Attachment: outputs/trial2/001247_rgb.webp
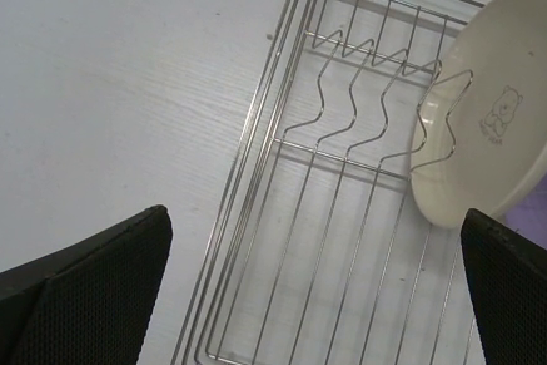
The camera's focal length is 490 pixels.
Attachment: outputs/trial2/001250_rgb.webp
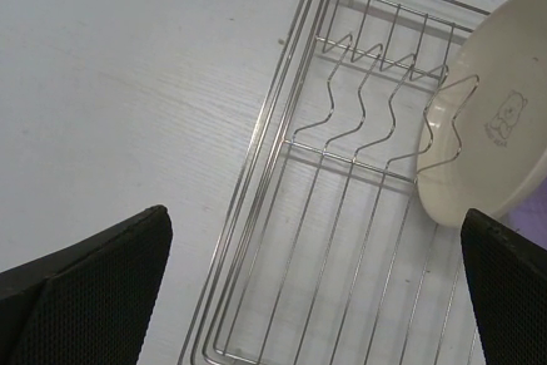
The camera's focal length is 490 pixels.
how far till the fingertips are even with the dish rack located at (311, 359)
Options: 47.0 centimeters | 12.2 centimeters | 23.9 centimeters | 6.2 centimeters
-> 6.2 centimeters
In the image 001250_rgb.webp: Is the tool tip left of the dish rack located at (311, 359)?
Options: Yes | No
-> No
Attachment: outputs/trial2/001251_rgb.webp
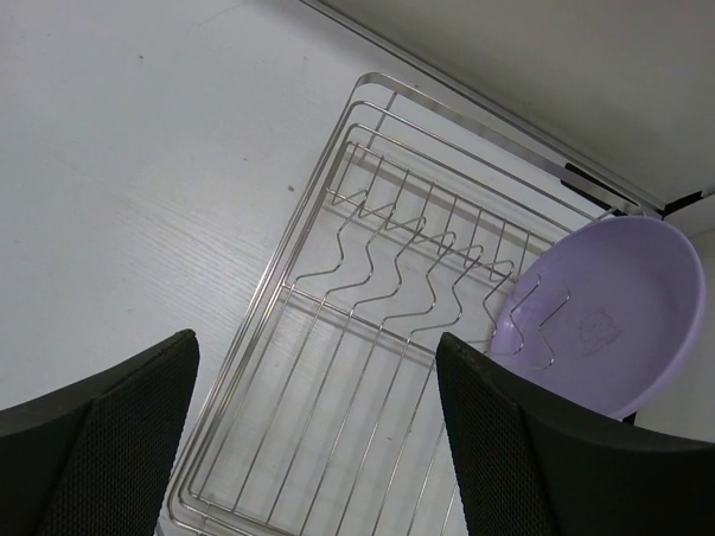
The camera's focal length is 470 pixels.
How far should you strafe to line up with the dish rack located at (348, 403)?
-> 1.7 centimeters right.
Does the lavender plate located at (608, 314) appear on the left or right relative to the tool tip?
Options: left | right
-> right
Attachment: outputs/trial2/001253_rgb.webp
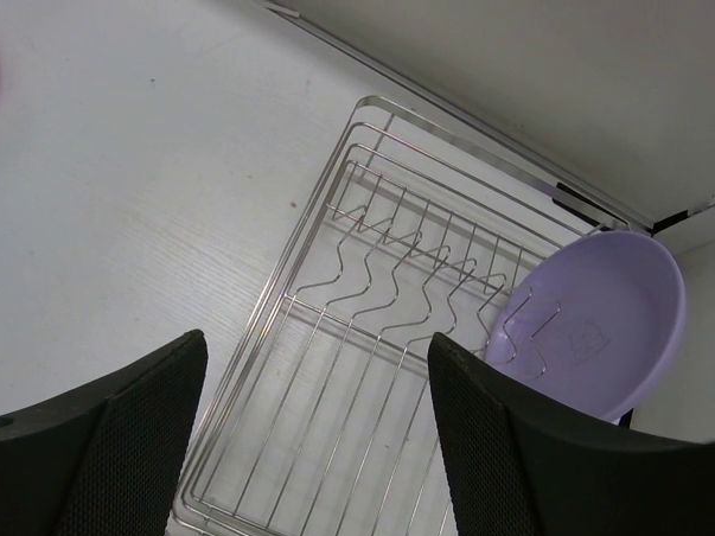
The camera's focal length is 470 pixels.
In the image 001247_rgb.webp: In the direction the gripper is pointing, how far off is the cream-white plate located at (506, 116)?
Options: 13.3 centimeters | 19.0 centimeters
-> 19.0 centimeters
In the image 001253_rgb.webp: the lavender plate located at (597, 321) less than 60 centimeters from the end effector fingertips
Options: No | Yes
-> Yes
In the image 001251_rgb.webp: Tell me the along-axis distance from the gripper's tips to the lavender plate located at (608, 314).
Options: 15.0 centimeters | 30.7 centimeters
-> 15.0 centimeters
